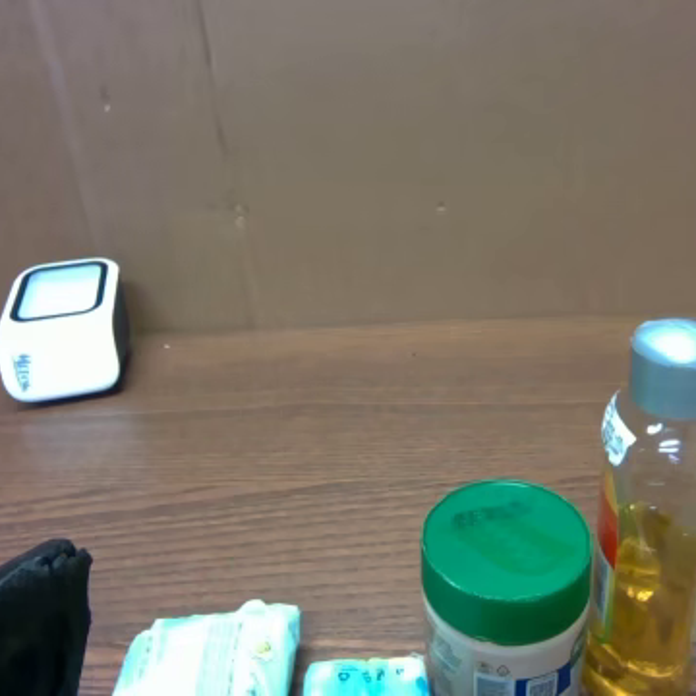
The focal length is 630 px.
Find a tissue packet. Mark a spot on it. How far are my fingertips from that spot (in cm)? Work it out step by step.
Where the fingertips would meet: at (412, 575), depth ≈ 9.5 cm
Tissue packet: at (219, 654), depth ≈ 25.8 cm
Forward = object depth − fingertip depth = 25.8 − 9.5 = 16.3 cm
Right of the fingertips ≈ -8.0 cm
Down from the fingertips ≈ 9.3 cm
Total distance = √(forward² + right² + down²) = √(16.3² + (-8.0)² + 9.3²) = 20.4 cm
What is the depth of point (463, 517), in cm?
25.0
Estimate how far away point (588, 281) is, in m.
0.616
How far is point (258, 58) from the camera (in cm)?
53.4
